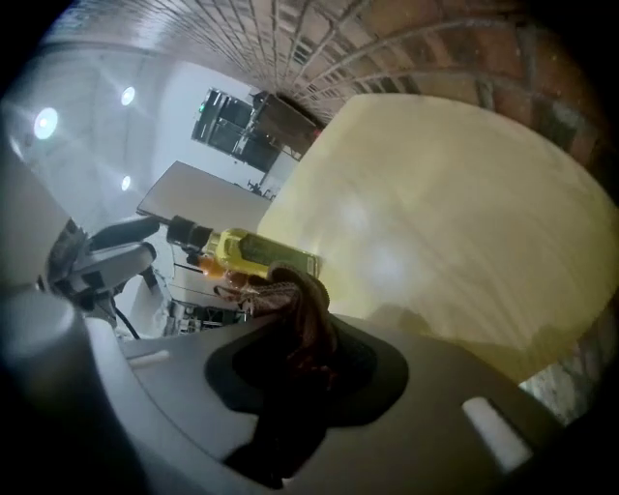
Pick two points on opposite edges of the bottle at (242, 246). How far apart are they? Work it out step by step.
Physical size ≈ 5.2 cm
Endpoints: (238, 271), (246, 231)
Apparent size = √((246 - 238)² + (271 - 231)²) = 41 px
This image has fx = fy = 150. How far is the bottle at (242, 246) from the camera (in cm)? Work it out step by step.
Depth = focal length · physical size / apparent size = 150 · 5.2 / 41 = 19.0 cm
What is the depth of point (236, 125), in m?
3.680
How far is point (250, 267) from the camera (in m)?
0.178
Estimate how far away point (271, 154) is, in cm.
463.8
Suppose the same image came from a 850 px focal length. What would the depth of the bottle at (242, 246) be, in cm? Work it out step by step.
Depth = focal length · physical size / apparent size = 850 · 5.2 / 41 = 107.8 cm
